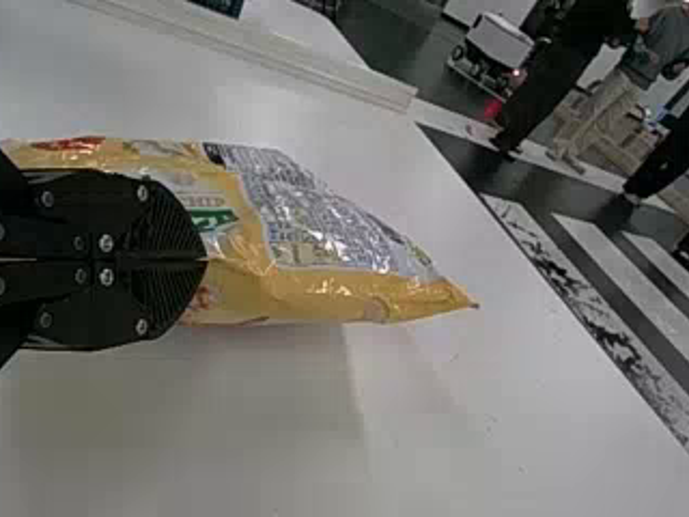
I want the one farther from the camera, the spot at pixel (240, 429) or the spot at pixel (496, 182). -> The spot at pixel (496, 182).
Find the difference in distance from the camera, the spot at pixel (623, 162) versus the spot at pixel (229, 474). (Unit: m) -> 5.89m.
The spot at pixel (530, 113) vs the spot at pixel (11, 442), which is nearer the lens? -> The spot at pixel (11, 442).
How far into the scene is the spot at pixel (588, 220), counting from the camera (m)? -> 3.60m.
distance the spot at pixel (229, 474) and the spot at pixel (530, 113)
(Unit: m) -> 3.96m.
